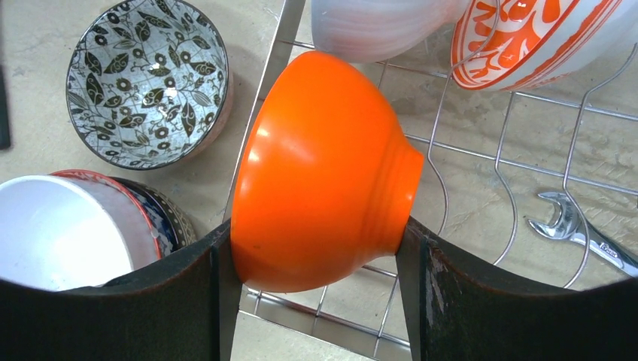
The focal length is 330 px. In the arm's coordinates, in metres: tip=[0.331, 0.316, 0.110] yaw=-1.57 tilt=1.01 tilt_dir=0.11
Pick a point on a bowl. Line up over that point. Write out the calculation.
Bowl: pixel (149, 77)
Going straight down, the gripper lands at: (321, 219)
Gap right in the image ≈ -0.152 m
Gap up in the image ≈ 0.111 m
Image right, in the arm's axes = (cos(yaw), sin(yaw)) = (cos(-1.57), sin(-1.57)) = (0.001, -1.000)
Image up, in the arm's axes = (-sin(yaw), cos(yaw)) = (1.000, 0.001)
Move = gap right × image right + gap up × image up = -0.152 × (0.001, -1.000) + 0.111 × (1.000, 0.001) = (0.111, 0.152) m
Target = tip + move = (0.331, 0.316) + (0.111, 0.152) = (0.442, 0.468) m
Length of the move = √(0.111² + 0.152²) = 0.188 m
Lined up before the move (within 0.02 m)? 0.188 ≥ 0.02, so no
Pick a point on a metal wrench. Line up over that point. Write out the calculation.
Metal wrench: pixel (566, 229)
Going straight down, the gripper lands at: (321, 219)
Gap right in the image ≈ 0.152 m
Gap up in the image ≈ -0.007 m
Image right, in the arm's axes = (cos(yaw), sin(yaw)) = (cos(-1.57), sin(-1.57)) = (0.001, -1.000)
Image up, in the arm's axes = (-sin(yaw), cos(yaw)) = (1.000, 0.001)
Move = gap right × image right + gap up × image up = 0.152 × (0.001, -1.000) + (-0.007) × (1.000, 0.001) = (-0.007, -0.152) m
Target = tip + move = (0.331, 0.316) + (-0.007, -0.152) = (0.324, 0.164) m
Length of the move = √((-0.007)² + (-0.152)²) = 0.152 m
Lined up before the move (within 0.02 m)? 0.152 ≥ 0.02, so no
